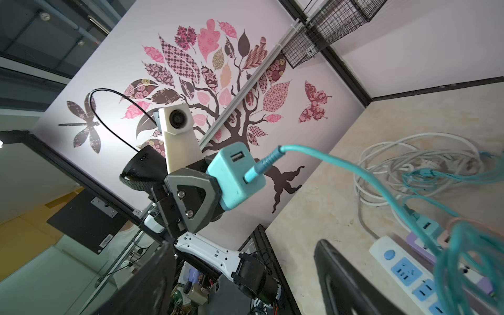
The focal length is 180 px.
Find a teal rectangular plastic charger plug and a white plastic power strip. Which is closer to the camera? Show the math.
Teal rectangular plastic charger plug: pixel (233, 161), depth ~ 13.3 cm
White plastic power strip: pixel (413, 278), depth ~ 29.7 cm
Compare the depths: 13.3 < 29.7
Closer to the camera: teal rectangular plastic charger plug
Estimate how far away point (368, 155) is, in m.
0.554
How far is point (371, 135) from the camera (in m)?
0.639
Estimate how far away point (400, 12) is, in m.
0.500
